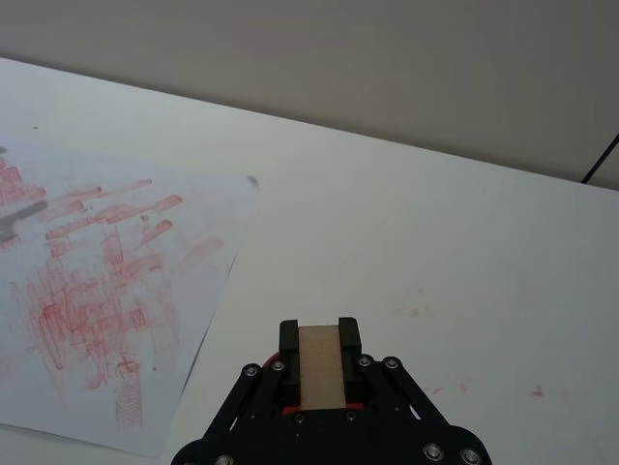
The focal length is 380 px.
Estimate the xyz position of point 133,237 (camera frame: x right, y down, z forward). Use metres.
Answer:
(-0.128, 0.004, 0.279)

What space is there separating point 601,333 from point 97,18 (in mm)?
502

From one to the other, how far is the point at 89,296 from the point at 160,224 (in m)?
0.070

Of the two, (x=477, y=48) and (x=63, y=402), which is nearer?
(x=63, y=402)

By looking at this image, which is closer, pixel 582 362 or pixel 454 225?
pixel 582 362

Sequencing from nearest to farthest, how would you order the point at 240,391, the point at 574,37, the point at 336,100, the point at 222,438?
1. the point at 222,438
2. the point at 240,391
3. the point at 574,37
4. the point at 336,100

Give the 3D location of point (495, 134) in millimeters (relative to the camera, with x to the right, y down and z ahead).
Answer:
(166, -87, 336)

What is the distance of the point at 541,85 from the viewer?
29.6 centimetres

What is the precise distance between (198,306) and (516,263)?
0.754ft

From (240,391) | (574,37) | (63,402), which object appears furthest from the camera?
(574,37)

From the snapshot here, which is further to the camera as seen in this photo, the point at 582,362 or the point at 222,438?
the point at 582,362

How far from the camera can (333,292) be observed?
0.260m

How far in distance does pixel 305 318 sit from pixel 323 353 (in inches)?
3.48

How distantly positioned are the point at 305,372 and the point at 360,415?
1.66 inches

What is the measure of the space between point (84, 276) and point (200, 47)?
23.9 centimetres

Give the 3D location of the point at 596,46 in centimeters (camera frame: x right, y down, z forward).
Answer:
(20.3, -13.1, 26.7)

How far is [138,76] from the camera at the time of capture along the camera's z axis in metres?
0.407

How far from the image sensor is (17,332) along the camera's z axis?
228 millimetres

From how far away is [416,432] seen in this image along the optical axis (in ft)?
0.346

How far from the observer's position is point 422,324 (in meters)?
0.248

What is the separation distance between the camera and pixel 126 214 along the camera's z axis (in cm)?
29.1

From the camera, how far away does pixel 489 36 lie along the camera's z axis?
0.283m

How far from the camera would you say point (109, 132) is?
1.136 feet
